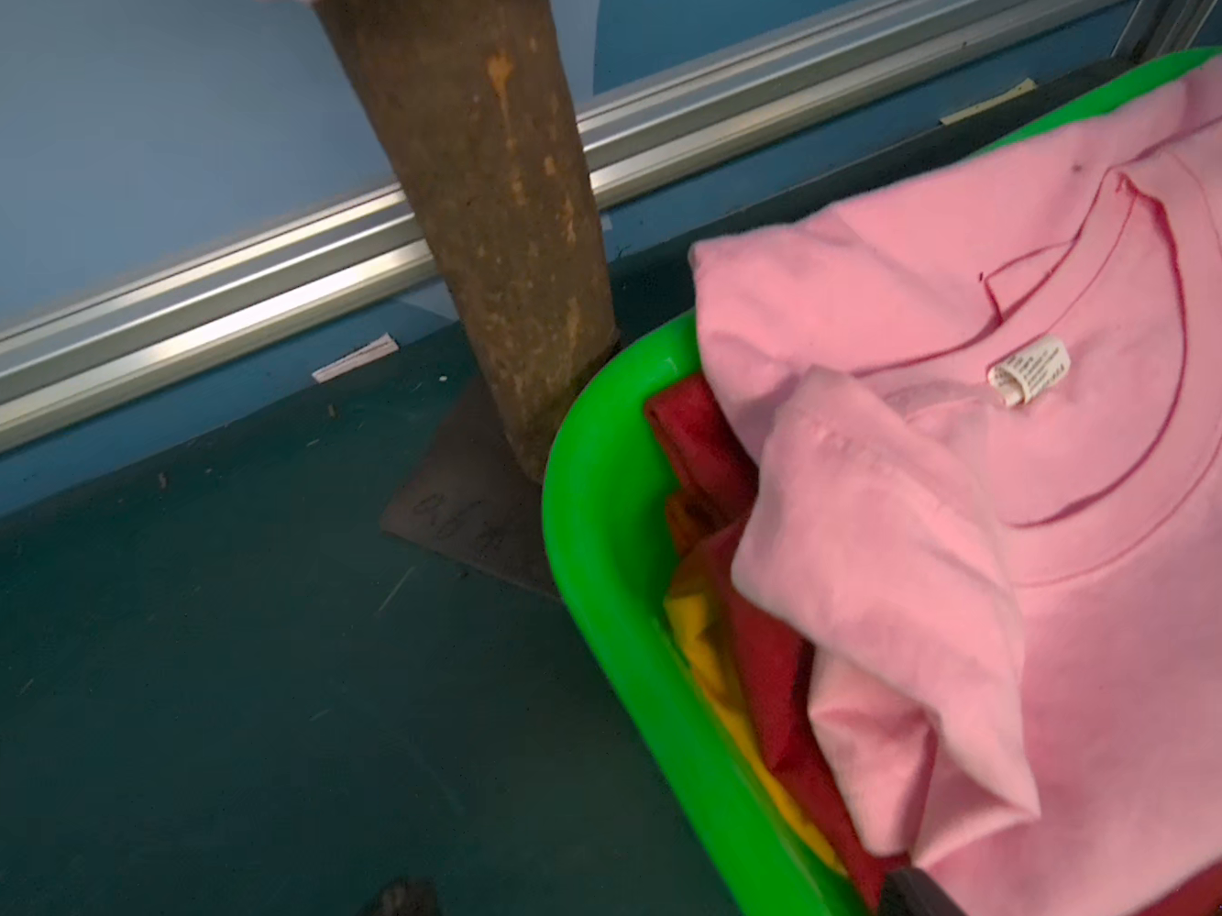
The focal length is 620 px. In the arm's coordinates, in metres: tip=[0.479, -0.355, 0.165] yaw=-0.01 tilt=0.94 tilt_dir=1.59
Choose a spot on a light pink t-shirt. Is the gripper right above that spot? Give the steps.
Light pink t-shirt: at (1151, 594)
Where the gripper would land: (680, 847)
Gap right in the image ≈ 0.156 m
Gap up in the image ≈ 0.070 m
Image right, in the arm's axes = (cos(yaw), sin(yaw)) = (cos(-0.01), sin(-0.01)) = (1.000, -0.010)
Image up, in the arm's axes = (-sin(yaw), cos(yaw)) = (0.010, 1.000)
Move = gap right × image right + gap up × image up = 0.156 × (1.000, -0.010) + 0.070 × (0.010, 1.000) = (0.157, 0.068) m
New position = tip + move = (0.479, -0.355) + (0.157, 0.068) = (0.636, -0.287) m
Distance to move = √(0.157² + 0.068²) = 0.171 m
Lined up (within 0.02 m)? 0.171 ≥ 0.02, so no
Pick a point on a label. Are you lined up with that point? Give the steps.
Label: at (1029, 373)
Where the gripper would land: (680, 847)
Gap right in the image ≈ 0.128 m
Gap up in the image ≈ 0.140 m
Image right, in the arm's axes = (cos(yaw), sin(yaw)) = (cos(-0.01), sin(-0.01)) = (1.000, -0.010)
Image up, in the arm's axes = (-sin(yaw), cos(yaw)) = (0.010, 1.000)
Move = gap right × image right + gap up × image up = 0.128 × (1.000, -0.010) + 0.140 × (0.010, 1.000) = (0.129, 0.139) m
New position = tip + move = (0.479, -0.355) + (0.129, 0.139) = (0.608, -0.216) m
Distance to move = √(0.129² + 0.139²) = 0.190 m
Lined up (within 0.02 m)? 0.190 ≥ 0.02, so no
